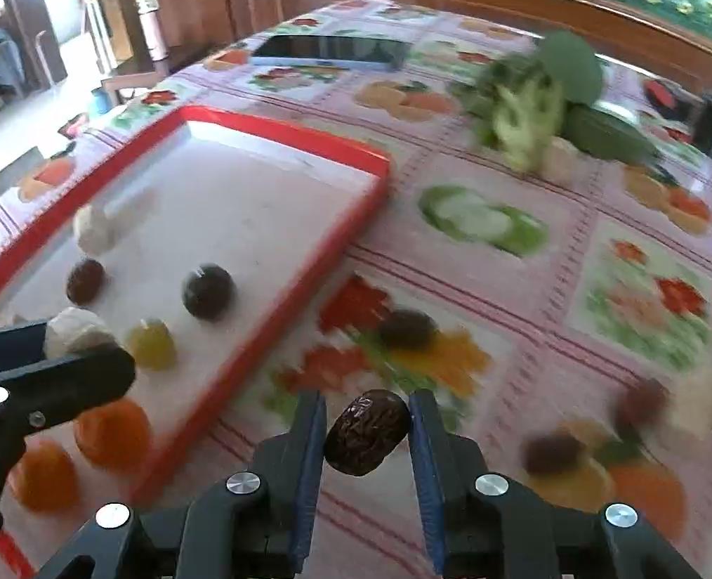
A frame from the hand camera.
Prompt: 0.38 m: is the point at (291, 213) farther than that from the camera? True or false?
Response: false

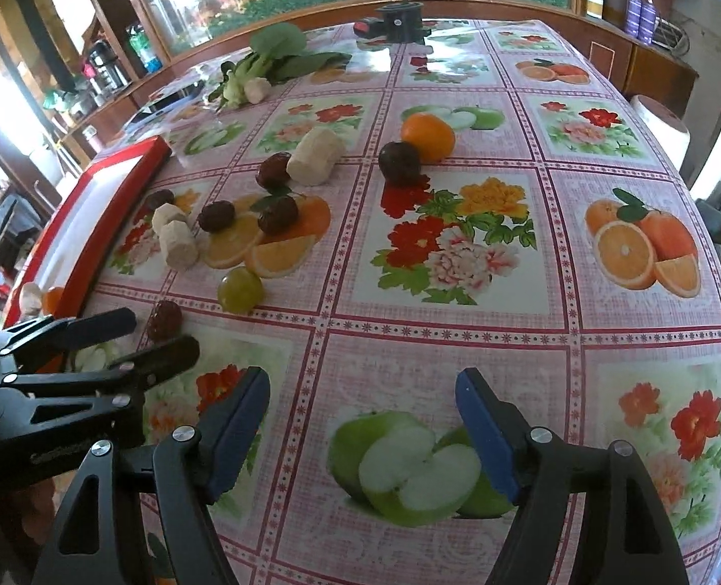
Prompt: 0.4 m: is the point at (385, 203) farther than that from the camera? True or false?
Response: false

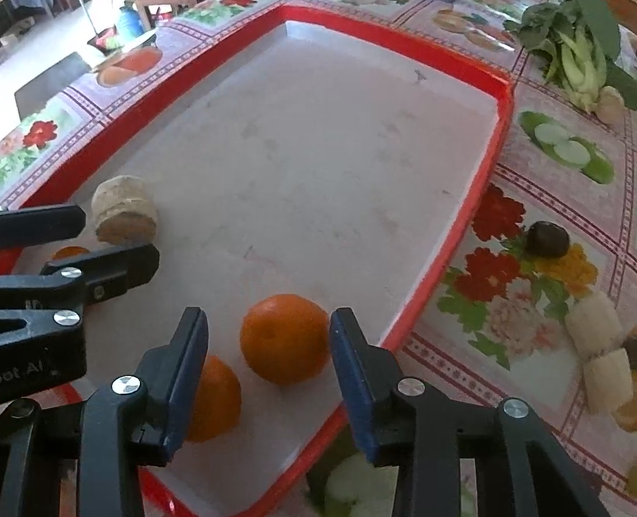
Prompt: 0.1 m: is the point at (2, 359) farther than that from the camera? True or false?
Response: false

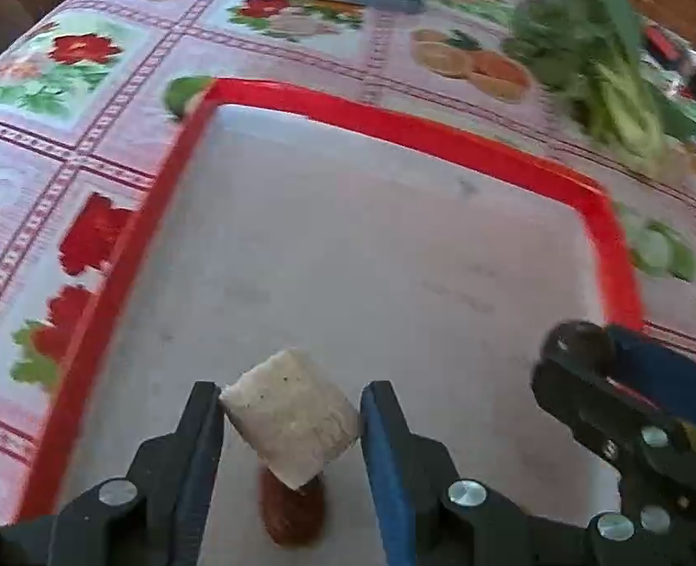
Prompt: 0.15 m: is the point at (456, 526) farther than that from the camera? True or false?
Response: false

